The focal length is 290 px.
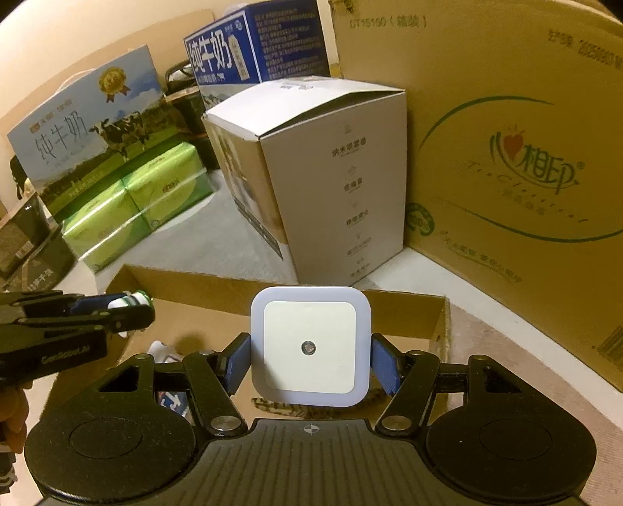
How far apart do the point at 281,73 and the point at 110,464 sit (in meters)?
0.33

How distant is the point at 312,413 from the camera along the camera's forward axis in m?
0.20

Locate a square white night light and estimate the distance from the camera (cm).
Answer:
(310, 346), 13.0 cm

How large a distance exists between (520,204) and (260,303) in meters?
0.20

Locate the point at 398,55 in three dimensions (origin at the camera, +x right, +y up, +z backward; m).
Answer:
(0.070, 0.171, -0.178)

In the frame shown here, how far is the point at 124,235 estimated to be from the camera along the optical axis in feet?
1.32

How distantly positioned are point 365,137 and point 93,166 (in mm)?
435

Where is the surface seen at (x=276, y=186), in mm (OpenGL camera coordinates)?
(-22, 54, -183)

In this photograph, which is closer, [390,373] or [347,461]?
[347,461]

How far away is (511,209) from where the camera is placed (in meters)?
0.18

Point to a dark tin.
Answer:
[27, 241]

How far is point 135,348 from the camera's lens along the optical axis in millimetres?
284

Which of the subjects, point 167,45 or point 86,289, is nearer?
point 86,289

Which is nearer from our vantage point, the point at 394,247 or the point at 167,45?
the point at 394,247

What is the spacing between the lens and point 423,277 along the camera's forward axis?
0.29 metres

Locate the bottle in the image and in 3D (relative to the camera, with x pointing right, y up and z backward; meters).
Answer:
[131,300], at (-0.141, -0.024, -0.197)

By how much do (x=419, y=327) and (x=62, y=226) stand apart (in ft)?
1.83

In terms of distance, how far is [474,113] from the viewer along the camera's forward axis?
0.16 metres

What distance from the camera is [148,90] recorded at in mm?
351

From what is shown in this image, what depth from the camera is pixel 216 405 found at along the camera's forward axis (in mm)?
64
